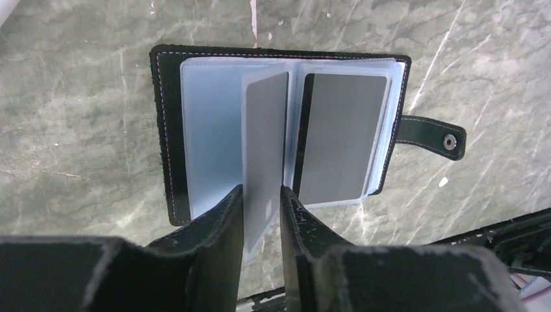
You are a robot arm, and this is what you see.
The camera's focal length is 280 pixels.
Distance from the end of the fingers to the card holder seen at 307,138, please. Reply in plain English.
Distance from the fingertips to the card holder seen at 307,138: 4.4 centimetres.
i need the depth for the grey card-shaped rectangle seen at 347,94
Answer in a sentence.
Along the camera's viewing axis, the grey card-shaped rectangle seen at 347,94 is 16.5 centimetres out.
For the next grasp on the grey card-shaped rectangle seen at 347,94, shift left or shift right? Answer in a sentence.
Relative to the gripper, the grey card-shaped rectangle seen at 347,94 is on the right.
